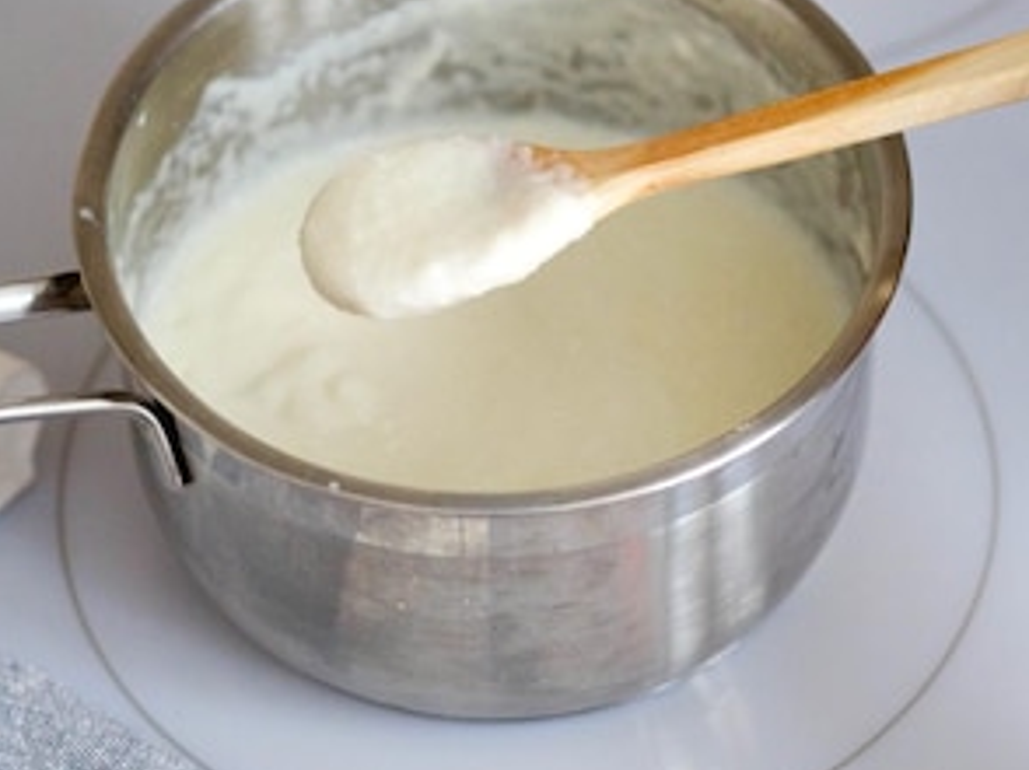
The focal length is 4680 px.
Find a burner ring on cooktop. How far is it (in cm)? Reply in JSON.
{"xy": [610, 750], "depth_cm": 85.5}
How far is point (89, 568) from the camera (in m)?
0.890
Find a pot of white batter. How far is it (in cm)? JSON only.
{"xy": [523, 397], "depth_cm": 88.4}
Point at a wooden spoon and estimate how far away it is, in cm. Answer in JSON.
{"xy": [554, 190], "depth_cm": 83.3}
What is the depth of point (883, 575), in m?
0.882
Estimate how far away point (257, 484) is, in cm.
81.2
